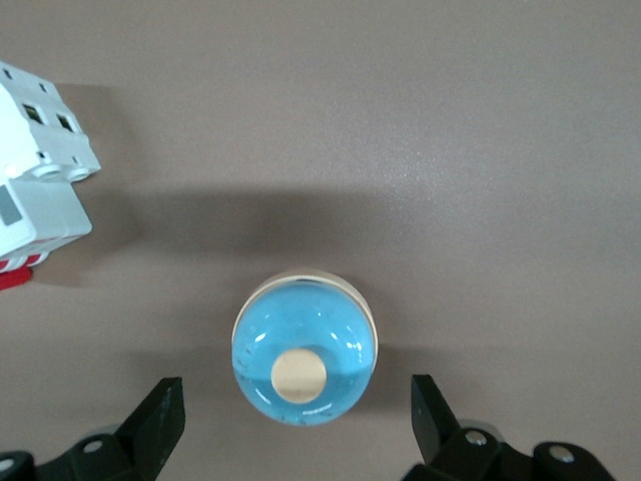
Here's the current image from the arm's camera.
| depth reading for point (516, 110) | 16.5 centimeters |
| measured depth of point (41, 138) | 14.2 centimeters |
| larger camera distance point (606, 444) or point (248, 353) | point (606, 444) |
